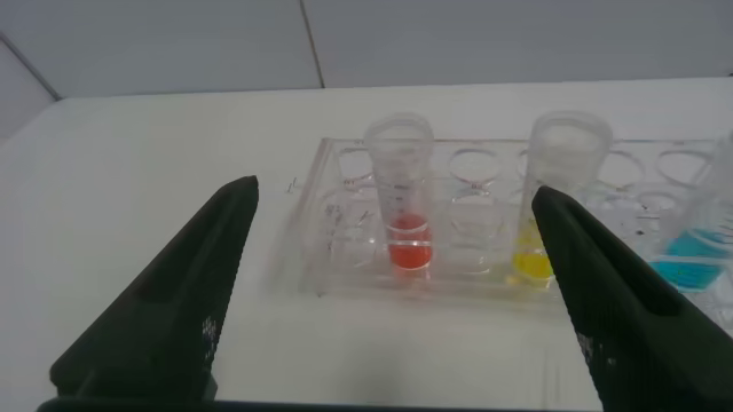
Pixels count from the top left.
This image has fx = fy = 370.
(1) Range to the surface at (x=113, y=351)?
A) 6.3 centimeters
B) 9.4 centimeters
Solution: A
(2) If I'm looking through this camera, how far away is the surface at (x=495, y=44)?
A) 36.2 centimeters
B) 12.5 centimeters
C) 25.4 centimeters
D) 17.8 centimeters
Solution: A
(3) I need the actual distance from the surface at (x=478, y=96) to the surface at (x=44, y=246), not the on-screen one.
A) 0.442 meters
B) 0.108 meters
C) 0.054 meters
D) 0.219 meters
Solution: A
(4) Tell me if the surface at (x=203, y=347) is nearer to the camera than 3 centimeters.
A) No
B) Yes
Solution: A
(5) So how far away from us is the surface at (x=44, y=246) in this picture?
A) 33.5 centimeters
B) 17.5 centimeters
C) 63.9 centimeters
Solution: A
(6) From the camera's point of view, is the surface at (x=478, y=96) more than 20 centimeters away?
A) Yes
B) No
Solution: A
